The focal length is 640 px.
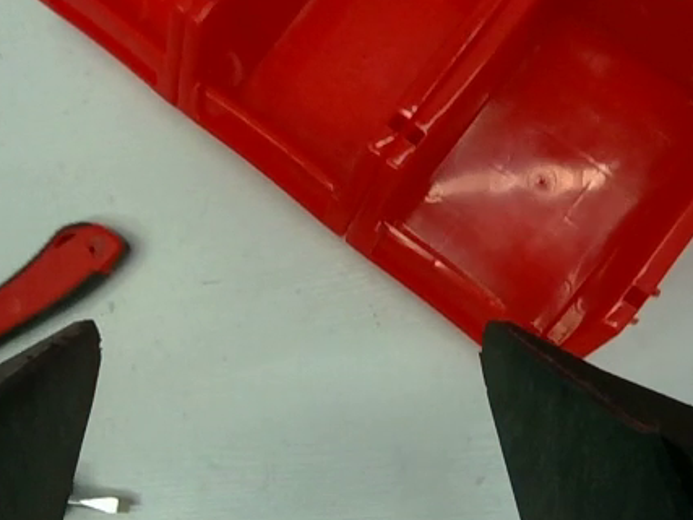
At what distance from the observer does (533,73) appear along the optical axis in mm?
348

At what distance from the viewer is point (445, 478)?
33.9 centimetres

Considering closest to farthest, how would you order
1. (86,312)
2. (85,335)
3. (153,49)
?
(85,335) < (153,49) < (86,312)

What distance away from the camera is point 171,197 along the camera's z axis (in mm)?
371

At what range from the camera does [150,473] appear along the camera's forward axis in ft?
1.16

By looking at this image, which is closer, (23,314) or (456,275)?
(456,275)

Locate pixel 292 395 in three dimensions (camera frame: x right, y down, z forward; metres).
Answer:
(-0.030, 0.074, 0.351)

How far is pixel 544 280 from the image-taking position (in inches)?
13.33

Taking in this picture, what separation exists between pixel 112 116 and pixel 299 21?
0.13 meters

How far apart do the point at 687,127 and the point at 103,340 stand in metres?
0.34

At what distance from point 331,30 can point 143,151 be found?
0.13 meters

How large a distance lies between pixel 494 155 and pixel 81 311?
25.2cm

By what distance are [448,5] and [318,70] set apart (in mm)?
81

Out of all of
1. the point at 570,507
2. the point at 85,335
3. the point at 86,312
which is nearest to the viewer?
the point at 570,507

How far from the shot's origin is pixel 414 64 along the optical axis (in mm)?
359

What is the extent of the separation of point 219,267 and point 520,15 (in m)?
0.20

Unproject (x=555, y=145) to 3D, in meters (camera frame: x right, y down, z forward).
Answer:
(0.110, -0.061, 0.344)

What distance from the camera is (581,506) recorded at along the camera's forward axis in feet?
0.34

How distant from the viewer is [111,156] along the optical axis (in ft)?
1.24

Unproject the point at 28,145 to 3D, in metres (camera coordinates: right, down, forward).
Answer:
(-0.200, -0.072, 0.384)

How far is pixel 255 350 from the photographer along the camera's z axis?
356 mm

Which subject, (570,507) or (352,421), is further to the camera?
(352,421)

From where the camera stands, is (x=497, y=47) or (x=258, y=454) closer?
(x=497, y=47)
